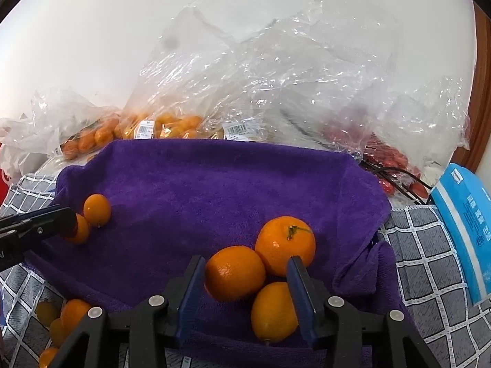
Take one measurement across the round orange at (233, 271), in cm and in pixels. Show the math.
Real span ≈ 3.3 cm
Opposite edges: (227, 247), (240, 299)
Apparent span = √((240 − 227)² + (299 − 247)²) = 54 px
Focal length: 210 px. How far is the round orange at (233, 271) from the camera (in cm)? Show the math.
Distance = focal length × real span ÷ apparent span = 210 × 3.3 ÷ 54 = 12.8 cm
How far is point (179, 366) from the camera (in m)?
0.10
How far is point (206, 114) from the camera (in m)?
0.30
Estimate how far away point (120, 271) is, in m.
0.15
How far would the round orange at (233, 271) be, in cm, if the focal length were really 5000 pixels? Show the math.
Distance = focal length × real span ÷ apparent span = 5000 × 3.3 ÷ 54 = 305.6 cm
